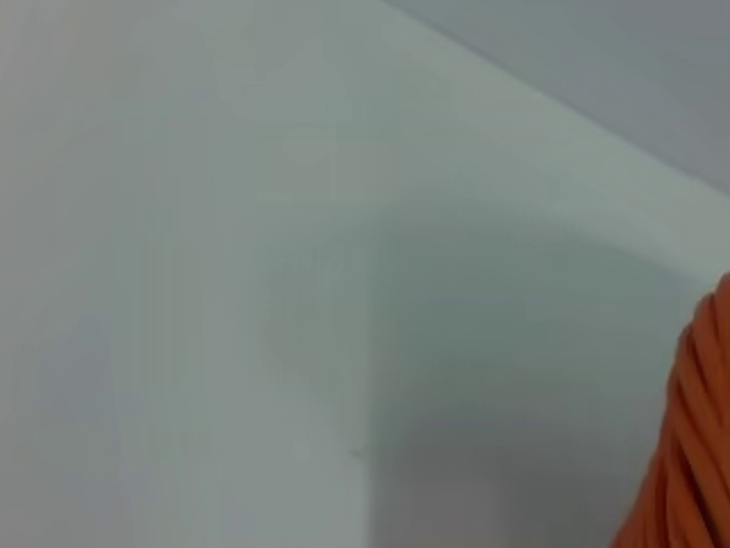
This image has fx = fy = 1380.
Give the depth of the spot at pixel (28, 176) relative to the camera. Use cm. about 25.6 cm
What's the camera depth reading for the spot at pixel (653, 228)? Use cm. about 38.5 cm
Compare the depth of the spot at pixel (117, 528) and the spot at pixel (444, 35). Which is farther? the spot at pixel (444, 35)
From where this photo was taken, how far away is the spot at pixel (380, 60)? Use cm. about 34.5 cm
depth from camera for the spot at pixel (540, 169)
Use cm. about 36.5 cm
